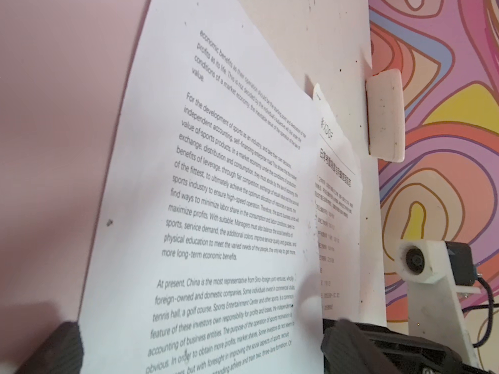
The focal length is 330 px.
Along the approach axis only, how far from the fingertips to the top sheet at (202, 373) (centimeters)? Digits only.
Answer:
2.8
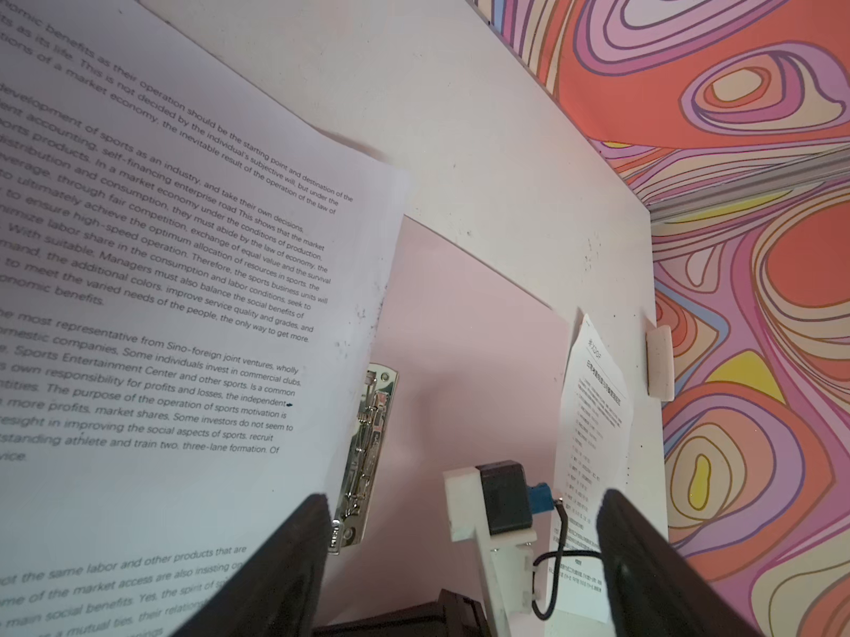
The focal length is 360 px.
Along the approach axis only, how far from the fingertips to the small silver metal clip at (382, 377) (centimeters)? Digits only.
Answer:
13.5
